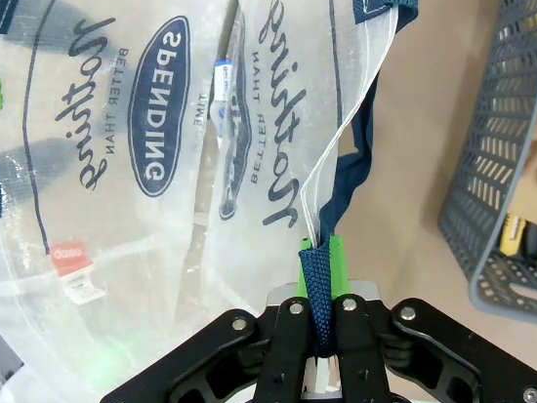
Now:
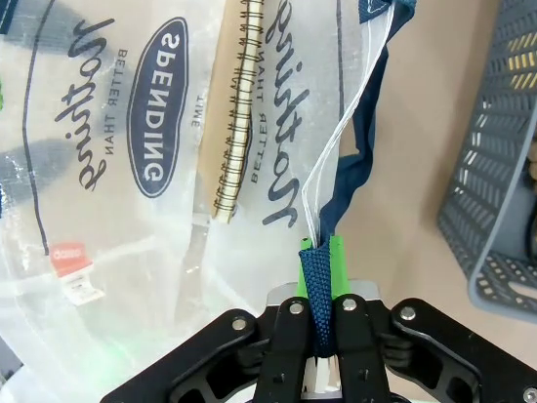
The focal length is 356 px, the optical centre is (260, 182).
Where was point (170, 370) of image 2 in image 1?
on the gripper
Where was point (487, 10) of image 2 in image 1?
[487, 10]
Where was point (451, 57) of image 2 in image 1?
[451, 58]
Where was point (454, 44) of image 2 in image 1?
[454, 45]
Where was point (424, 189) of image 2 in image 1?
[424, 190]
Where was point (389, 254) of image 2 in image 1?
[389, 255]
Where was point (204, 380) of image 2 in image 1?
on the gripper
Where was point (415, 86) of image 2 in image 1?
[415, 87]
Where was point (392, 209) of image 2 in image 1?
[393, 210]
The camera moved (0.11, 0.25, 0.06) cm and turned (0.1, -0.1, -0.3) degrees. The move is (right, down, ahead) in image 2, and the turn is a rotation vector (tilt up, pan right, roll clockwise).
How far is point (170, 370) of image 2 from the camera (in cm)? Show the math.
In image 1: it moves with the camera, so can't triangulate
Estimated depth ≈ 8.1 cm
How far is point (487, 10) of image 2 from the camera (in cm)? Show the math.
In image 1: (487, 10)
Lens distortion: too large to triangulate
Estimated depth ≈ 27.7 cm
